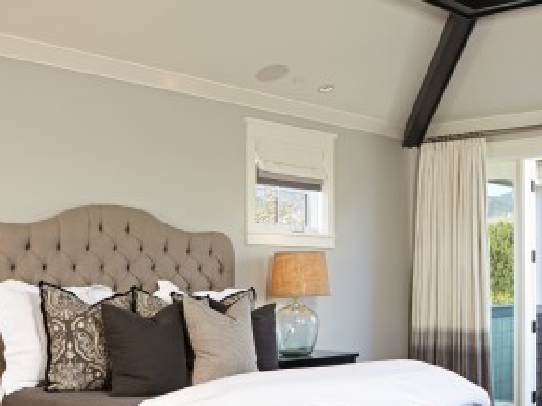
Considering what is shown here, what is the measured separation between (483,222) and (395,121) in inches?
44.2

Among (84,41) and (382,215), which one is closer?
(84,41)

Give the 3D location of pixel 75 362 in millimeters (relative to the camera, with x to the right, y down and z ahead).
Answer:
(-965, 794, 4430)

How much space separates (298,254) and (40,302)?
1.96m

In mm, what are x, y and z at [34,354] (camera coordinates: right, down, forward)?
(-1202, 780, 4584)

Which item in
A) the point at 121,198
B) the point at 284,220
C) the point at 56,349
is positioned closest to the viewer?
the point at 56,349

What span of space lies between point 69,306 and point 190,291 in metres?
1.18

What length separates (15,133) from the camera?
502 centimetres

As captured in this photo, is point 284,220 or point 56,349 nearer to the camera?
point 56,349

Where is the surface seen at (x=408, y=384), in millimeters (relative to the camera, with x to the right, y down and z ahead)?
(646, 853, 4045)

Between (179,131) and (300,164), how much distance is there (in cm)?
115

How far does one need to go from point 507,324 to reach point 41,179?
396 cm

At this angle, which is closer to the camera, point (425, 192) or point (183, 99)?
point (183, 99)

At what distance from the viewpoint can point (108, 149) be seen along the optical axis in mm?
5461

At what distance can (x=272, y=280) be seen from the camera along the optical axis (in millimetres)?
6161

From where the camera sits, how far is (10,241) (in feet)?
15.9

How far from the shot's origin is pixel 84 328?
14.9ft

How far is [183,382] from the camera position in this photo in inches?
167

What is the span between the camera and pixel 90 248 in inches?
204

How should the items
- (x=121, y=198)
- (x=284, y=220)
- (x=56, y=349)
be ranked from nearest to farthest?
(x=56, y=349) → (x=121, y=198) → (x=284, y=220)

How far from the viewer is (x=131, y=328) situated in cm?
426

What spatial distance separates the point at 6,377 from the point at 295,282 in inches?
84.0

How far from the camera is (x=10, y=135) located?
499cm
